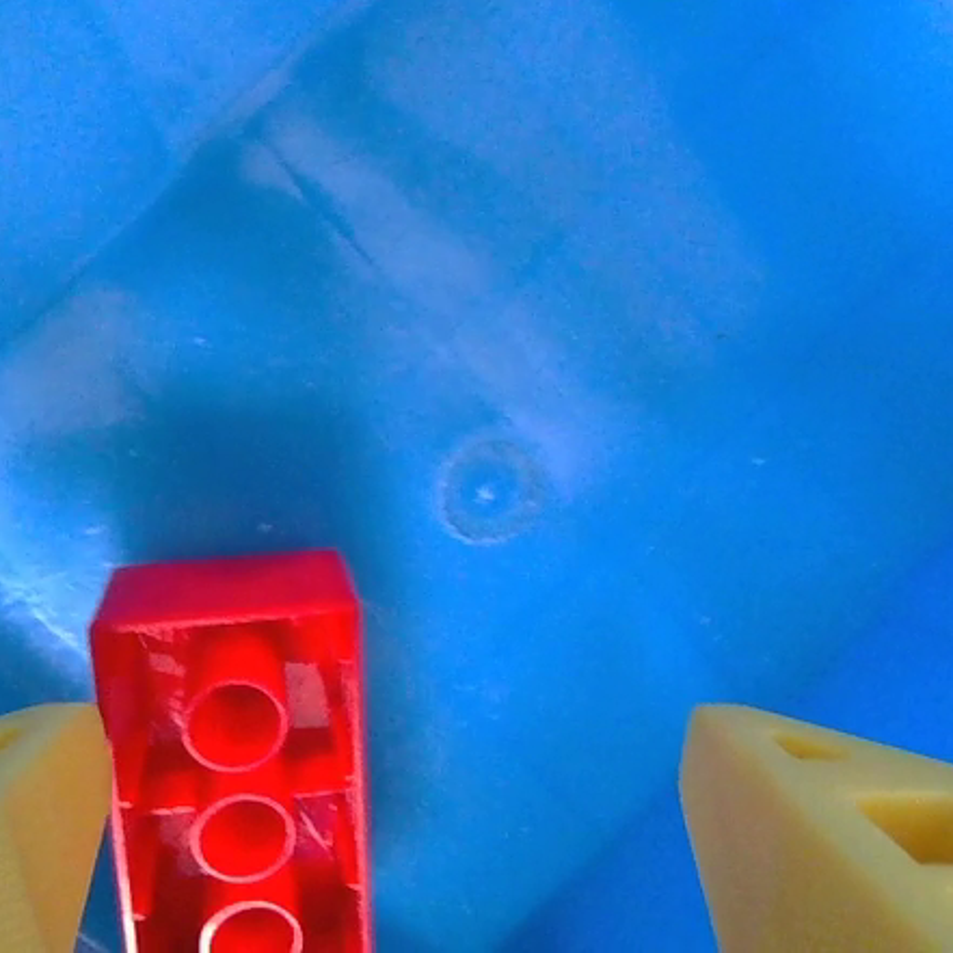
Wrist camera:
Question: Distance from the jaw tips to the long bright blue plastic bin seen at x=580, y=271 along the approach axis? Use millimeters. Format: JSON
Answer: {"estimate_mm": 55}

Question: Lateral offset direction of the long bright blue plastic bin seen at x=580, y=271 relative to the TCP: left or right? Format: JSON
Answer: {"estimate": "right"}

